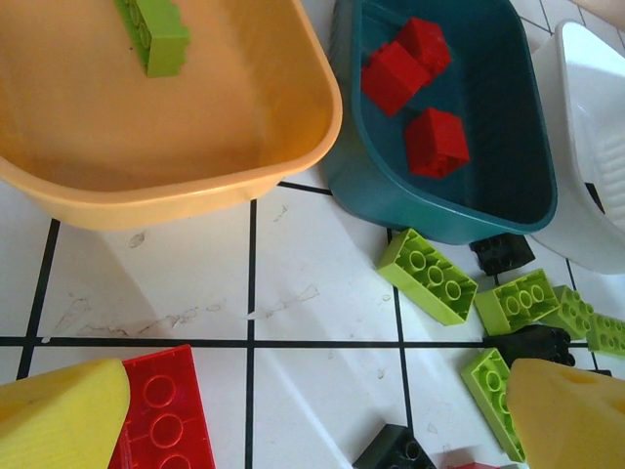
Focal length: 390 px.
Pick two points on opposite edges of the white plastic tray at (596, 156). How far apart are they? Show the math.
True size: about 23.9 cm
Edges: (578, 22), (578, 264)
Apparent size = 264 - 22 = 242 px
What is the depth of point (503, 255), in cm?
28.3
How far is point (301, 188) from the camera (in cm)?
25.4
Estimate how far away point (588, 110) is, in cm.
45.0
